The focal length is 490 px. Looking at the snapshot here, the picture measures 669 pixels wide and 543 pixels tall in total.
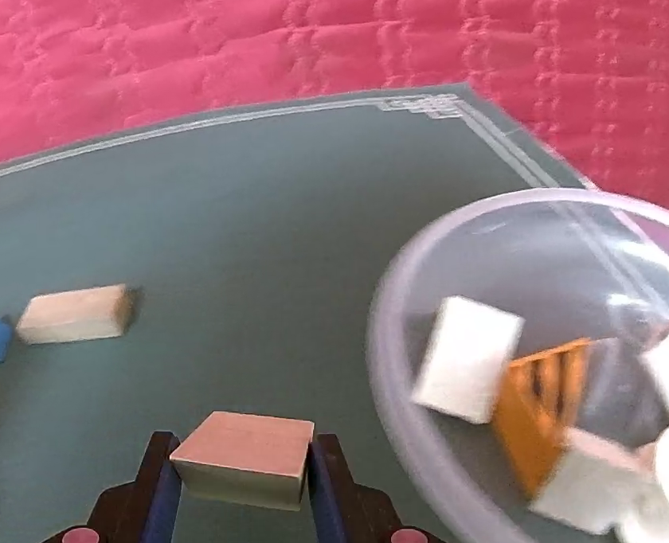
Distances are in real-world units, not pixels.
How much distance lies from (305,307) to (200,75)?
366 mm

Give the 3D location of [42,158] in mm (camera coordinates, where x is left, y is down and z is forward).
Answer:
(317, -134, 467)

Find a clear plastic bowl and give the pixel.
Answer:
(408, 288)

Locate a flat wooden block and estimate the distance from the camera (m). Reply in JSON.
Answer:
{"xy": [244, 457], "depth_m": 0.106}

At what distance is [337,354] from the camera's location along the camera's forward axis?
0.713ft

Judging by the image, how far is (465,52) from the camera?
0.52 metres

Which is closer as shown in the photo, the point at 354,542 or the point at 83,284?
the point at 354,542

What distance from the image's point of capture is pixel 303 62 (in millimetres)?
508

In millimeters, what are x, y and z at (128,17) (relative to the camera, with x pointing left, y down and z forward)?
(205, -280, 443)

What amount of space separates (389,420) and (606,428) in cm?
10.0

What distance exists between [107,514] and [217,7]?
510 millimetres

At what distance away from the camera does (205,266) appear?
277 millimetres

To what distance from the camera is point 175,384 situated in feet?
0.68

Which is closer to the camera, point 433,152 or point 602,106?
point 433,152

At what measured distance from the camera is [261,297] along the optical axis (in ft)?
0.82

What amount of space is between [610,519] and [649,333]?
0.12m

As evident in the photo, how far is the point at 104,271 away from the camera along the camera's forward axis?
0.918ft

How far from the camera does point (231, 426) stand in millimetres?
119

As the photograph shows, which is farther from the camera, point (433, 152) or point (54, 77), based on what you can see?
point (54, 77)
